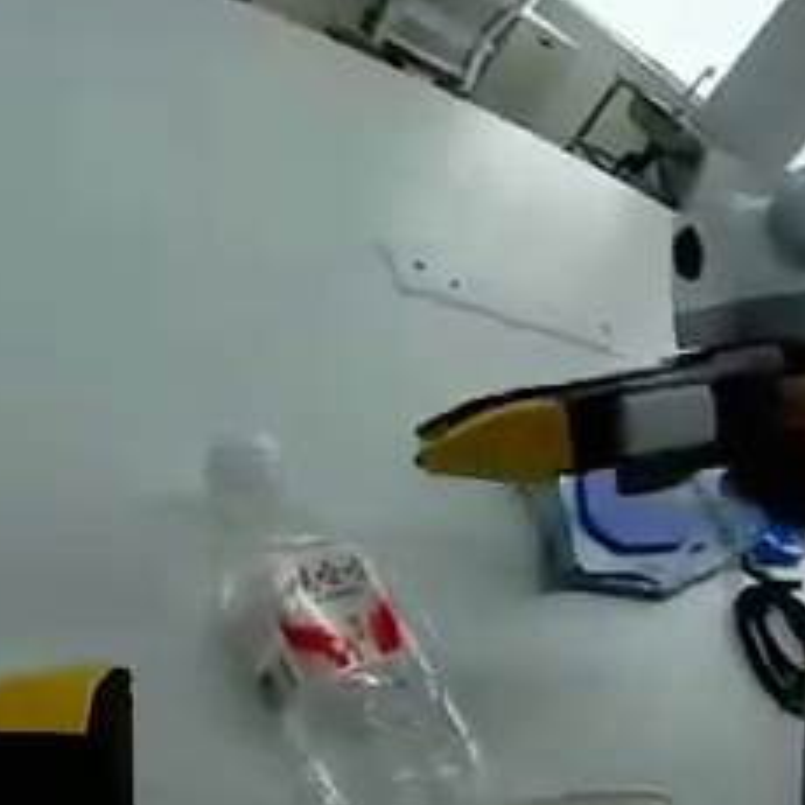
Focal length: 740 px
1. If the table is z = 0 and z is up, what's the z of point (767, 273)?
21.2 centimeters.
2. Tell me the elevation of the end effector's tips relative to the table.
15.8 centimeters.
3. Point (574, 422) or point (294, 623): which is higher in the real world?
Point (574, 422).
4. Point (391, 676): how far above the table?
4.9 centimeters.
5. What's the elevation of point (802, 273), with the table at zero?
22.0 centimeters.
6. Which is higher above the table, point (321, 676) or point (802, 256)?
Point (802, 256).
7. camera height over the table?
25.2 centimeters.
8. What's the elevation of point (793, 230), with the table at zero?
23.1 centimeters.
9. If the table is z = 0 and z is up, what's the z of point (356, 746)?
0.0 centimeters.
